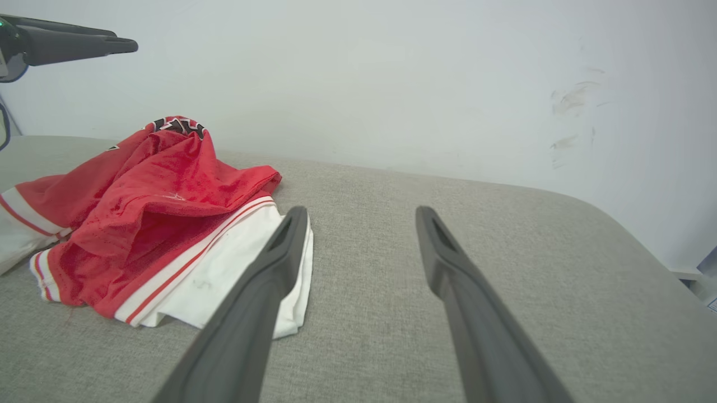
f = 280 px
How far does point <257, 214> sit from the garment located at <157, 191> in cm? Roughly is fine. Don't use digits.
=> nine centimetres
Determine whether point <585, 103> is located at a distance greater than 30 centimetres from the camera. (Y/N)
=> Y
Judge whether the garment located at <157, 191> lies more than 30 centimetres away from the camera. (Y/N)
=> N
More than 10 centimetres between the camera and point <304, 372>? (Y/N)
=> Y
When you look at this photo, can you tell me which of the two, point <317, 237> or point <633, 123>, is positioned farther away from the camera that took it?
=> point <633, 123>
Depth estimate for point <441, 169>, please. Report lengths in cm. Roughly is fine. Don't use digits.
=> sixty-two centimetres
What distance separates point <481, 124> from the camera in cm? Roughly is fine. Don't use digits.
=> fifty-six centimetres
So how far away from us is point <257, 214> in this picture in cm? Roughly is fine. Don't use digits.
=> twenty-seven centimetres
